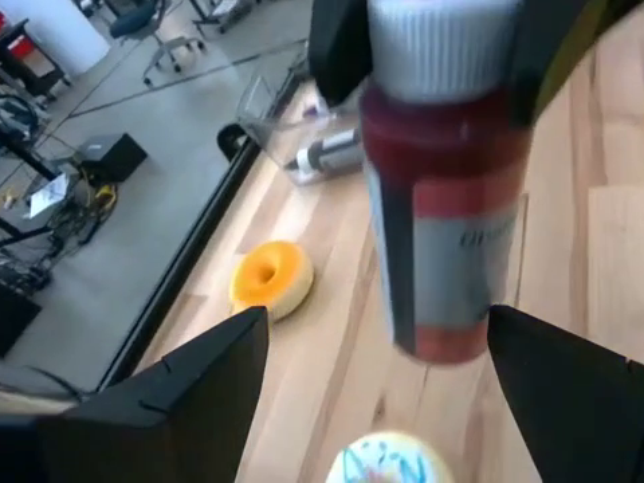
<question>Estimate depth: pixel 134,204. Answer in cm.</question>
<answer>299.9 cm</answer>
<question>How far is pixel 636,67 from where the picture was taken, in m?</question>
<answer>0.389 m</answer>
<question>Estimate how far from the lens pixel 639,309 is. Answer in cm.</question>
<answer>26.1 cm</answer>
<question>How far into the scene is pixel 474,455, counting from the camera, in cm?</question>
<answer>25.5 cm</answer>
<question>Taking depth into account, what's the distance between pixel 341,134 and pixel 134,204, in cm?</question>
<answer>284.0 cm</answer>
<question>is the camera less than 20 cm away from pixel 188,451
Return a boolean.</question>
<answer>True</answer>
